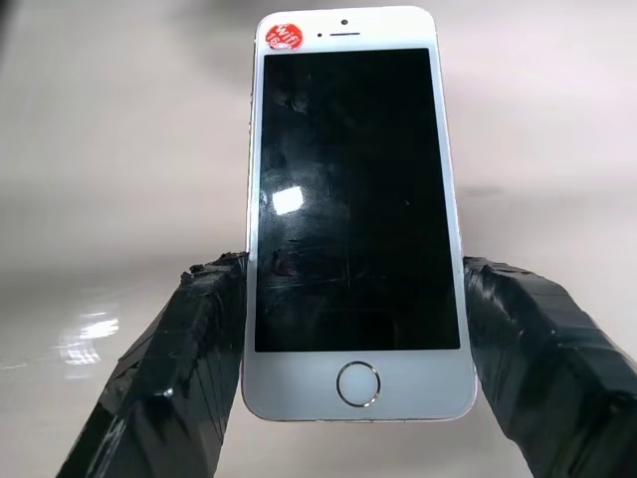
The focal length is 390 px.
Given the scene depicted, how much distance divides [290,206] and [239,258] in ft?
0.063

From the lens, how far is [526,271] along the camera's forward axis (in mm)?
82

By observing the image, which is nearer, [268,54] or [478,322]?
[478,322]

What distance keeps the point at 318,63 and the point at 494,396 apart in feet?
0.321

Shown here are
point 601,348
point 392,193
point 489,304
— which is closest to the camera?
point 601,348

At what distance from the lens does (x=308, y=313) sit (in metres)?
0.094

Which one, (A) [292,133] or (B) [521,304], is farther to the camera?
(A) [292,133]

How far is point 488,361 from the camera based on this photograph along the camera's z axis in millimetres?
82

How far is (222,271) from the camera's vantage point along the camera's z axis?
0.085 meters

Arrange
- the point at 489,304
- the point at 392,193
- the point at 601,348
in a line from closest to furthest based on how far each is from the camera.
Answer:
the point at 601,348, the point at 489,304, the point at 392,193

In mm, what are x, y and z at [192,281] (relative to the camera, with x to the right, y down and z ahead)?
(-25, 9, 80)

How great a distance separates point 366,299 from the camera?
95 millimetres

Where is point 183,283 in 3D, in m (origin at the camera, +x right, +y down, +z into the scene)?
(-0.026, 0.009, 0.080)

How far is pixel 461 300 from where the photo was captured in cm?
9.4

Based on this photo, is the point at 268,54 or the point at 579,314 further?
the point at 268,54

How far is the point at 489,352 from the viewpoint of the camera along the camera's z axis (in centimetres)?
8.1

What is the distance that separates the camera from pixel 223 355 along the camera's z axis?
74mm

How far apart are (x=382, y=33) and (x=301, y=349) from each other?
94 millimetres

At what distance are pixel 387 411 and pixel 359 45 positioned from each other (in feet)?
0.331

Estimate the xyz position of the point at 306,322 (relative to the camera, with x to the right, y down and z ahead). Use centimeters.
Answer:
(-0.2, 2.0, 9.4)

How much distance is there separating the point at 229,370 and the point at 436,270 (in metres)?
0.054

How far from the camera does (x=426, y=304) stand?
0.307ft

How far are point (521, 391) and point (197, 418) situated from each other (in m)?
0.055
